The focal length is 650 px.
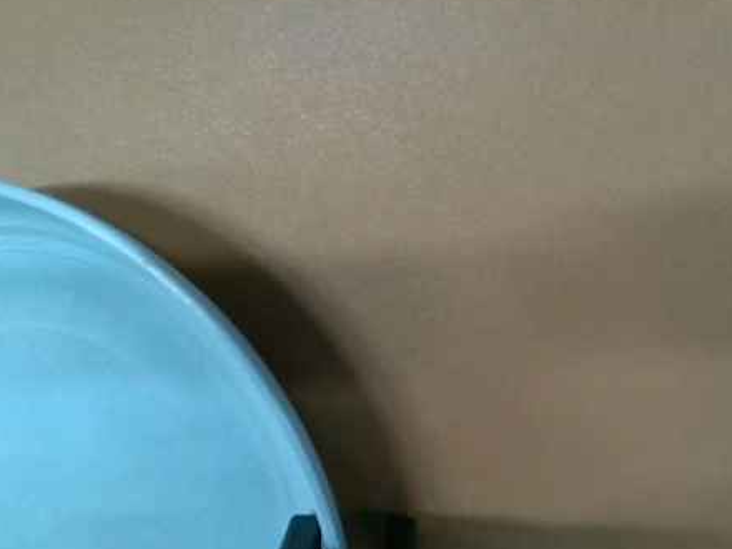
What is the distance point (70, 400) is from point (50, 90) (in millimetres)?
82

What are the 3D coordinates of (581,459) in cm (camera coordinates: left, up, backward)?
(-4.8, -4.1, -13.7)

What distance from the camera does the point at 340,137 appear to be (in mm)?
146

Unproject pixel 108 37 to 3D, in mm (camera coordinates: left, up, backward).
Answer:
(62, 57, -163)

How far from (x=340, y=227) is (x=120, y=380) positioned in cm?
7.5

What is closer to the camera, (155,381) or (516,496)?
(516,496)

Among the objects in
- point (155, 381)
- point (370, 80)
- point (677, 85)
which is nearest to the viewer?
point (677, 85)

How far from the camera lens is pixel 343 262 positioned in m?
0.150

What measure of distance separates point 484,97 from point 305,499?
103 millimetres

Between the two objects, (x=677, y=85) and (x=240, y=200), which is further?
(x=240, y=200)

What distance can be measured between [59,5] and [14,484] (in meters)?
0.134

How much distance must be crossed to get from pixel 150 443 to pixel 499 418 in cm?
9.4

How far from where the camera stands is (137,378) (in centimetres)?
17.1

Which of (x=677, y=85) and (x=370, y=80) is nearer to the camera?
(x=677, y=85)

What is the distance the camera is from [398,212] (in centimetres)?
14.4

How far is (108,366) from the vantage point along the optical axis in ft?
0.568

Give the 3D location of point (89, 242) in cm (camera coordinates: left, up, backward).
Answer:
(6.7, 0.8, -16.0)

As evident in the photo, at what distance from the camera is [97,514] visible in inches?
7.21

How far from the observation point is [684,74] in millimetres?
120

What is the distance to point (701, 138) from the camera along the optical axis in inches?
4.73

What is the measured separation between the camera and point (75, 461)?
18.3cm

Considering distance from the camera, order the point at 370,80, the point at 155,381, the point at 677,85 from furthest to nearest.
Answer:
the point at 155,381 → the point at 370,80 → the point at 677,85

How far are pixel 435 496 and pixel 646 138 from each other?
0.092 meters
